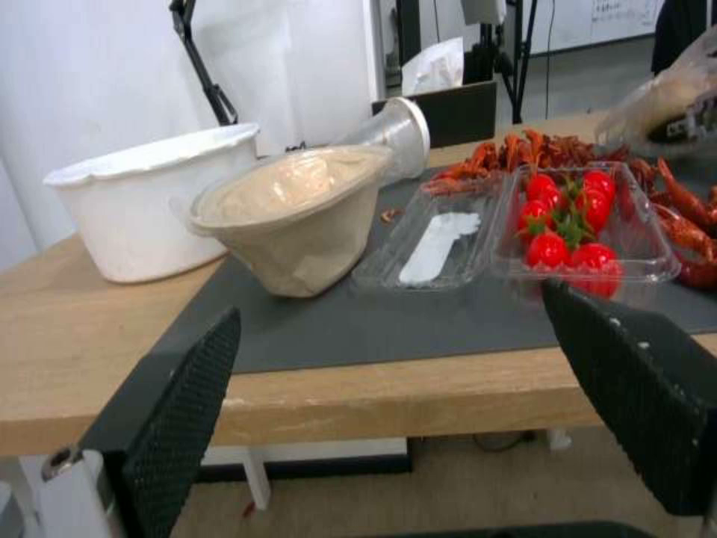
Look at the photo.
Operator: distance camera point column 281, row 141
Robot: 82.2 cm
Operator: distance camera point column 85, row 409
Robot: 23.9 cm
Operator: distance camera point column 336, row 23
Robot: 70.5 cm
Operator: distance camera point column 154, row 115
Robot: 82.4 cm
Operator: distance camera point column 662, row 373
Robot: 7.2 cm
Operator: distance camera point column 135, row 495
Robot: 6.7 cm
